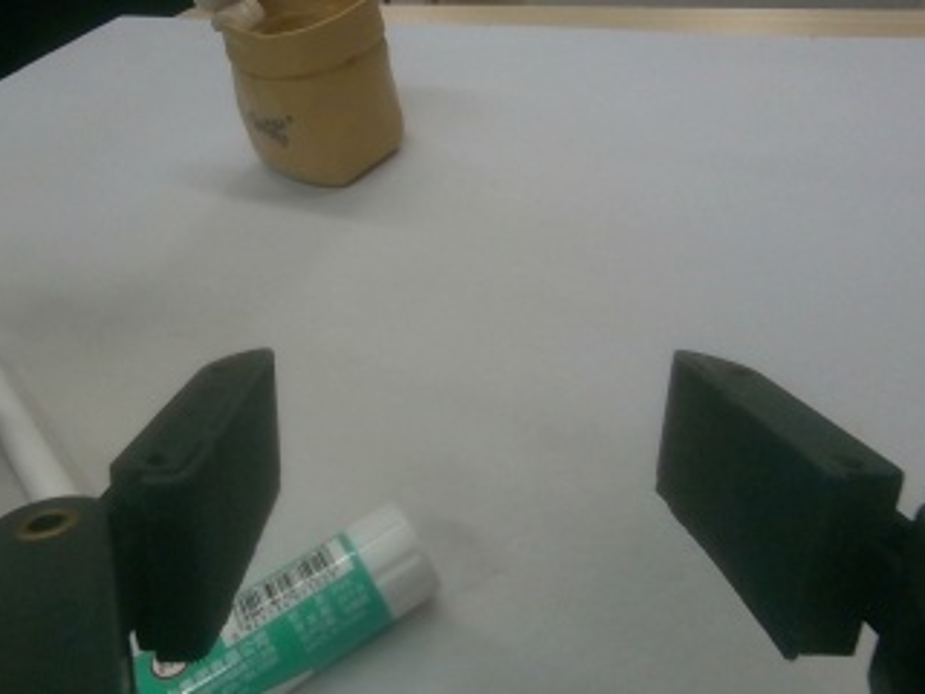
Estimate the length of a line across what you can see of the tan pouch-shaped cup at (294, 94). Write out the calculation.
Actual size ≈ 7.8 cm
Edge pixels: (237, 105), (390, 76)
Size in pixels = sqrt((390 - 237)^2 + (105 - 76)^2) = 156 px
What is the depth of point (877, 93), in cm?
29.7
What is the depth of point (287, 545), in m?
0.182
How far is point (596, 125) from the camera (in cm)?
31.9
